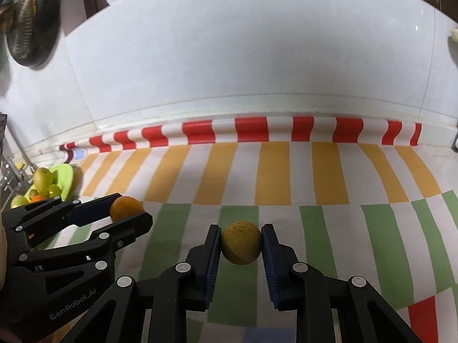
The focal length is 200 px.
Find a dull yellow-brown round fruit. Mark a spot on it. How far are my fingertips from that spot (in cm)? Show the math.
Where the fingertips would meet: at (242, 231), depth ≈ 12.9 cm
Dull yellow-brown round fruit: at (241, 242), depth ≈ 10.4 cm
Forward = object depth - fingertip depth = 10.4 - 12.9 = -2.5 cm
Right of the fingertips ≈ -0.1 cm
Down from the fingertips ≈ -0.1 cm
Straight-line distance = sqrt(forward^2 + right^2 + down^2) = sqrt((-2.5)^2 + (-0.1)^2 + (-0.1)^2) = 2.5 cm
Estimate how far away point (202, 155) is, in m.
0.264
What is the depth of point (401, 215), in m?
0.158
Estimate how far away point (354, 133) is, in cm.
23.9
